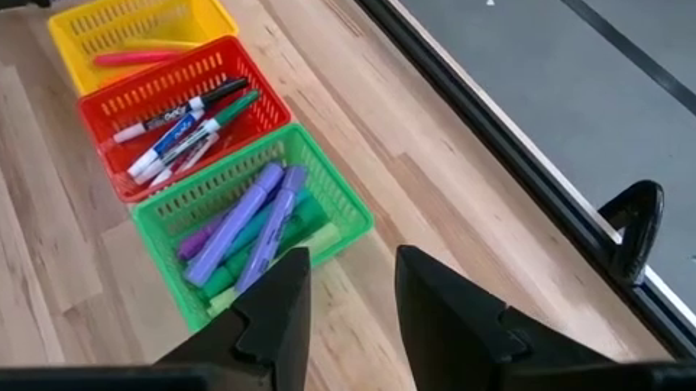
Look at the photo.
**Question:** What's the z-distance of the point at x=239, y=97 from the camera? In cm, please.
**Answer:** 42.9

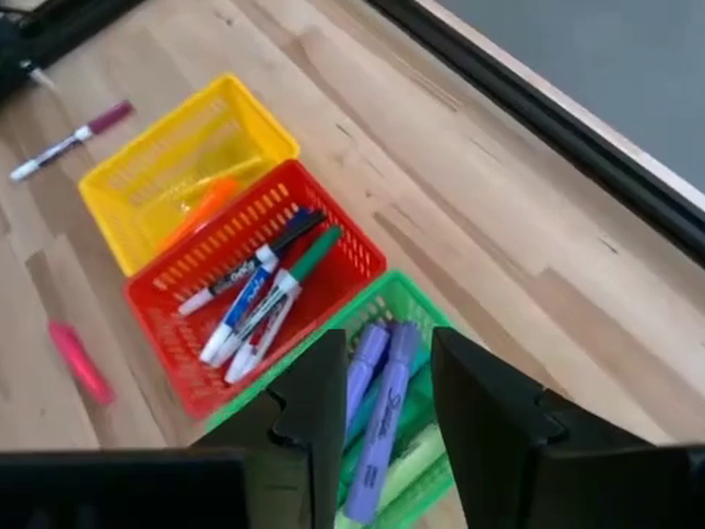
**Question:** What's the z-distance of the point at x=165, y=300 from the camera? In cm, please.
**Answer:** 35.0

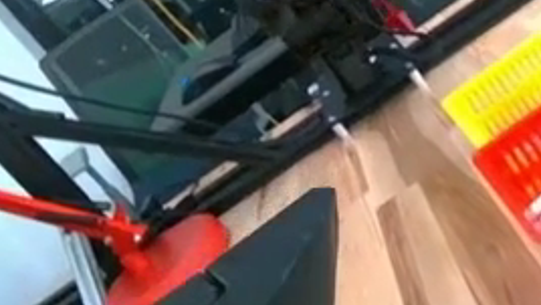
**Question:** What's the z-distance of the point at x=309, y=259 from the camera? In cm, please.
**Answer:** 8.4

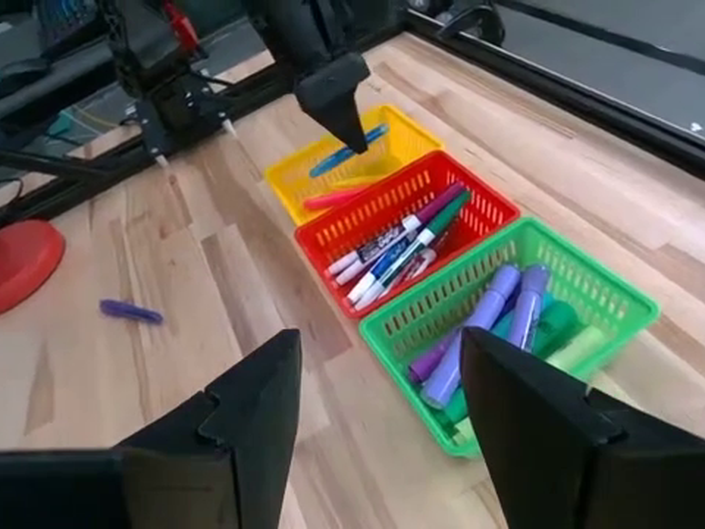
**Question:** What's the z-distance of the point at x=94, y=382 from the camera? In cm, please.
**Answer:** 44.0

